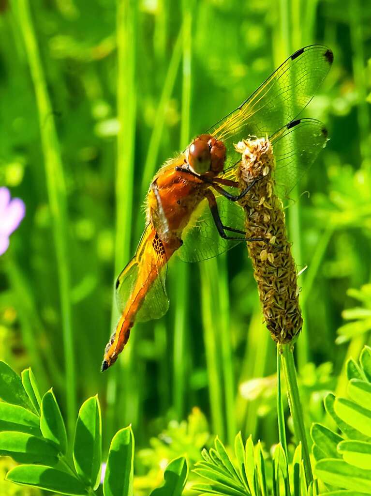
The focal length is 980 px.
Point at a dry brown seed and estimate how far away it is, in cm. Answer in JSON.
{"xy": [274, 232], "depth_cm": 13.9}
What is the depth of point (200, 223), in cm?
18.6
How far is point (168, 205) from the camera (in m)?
0.177
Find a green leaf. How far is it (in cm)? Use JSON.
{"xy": [88, 442], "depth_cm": 13.8}
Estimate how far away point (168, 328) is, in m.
0.262
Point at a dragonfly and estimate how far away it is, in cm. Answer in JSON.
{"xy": [213, 186], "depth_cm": 17.7}
